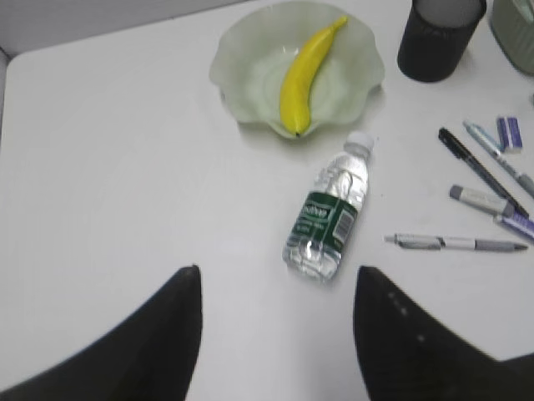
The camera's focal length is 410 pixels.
Query: Suppose the banana located at x=295, y=117 is pushed on its left side, camera view. Does it slide toward the white-and-grey click pen located at x=409, y=241?
(A) yes
(B) no
Result: A
Query: Trimming the picture strip by strip from its top, does the bottle located at x=319, y=234 survive longer than the banana located at x=295, y=117?
(A) no
(B) yes
Result: B
Query: To carry something from the white-and-grey click pen located at x=409, y=241 over to the banana located at x=295, y=117, which direction in the camera image does the arm travel, right or left?
(A) right
(B) left
Result: B
